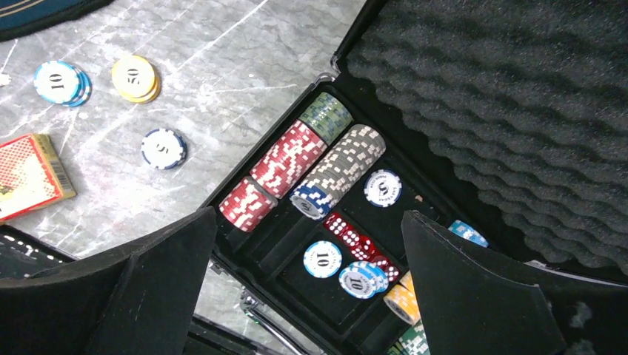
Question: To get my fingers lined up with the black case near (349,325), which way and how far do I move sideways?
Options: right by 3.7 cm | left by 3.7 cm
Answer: right by 3.7 cm

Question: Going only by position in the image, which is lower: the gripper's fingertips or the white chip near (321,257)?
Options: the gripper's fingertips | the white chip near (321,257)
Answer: the white chip near (321,257)

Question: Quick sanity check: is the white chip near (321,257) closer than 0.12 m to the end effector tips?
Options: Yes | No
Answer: No

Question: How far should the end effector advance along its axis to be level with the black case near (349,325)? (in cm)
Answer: 1.6 cm

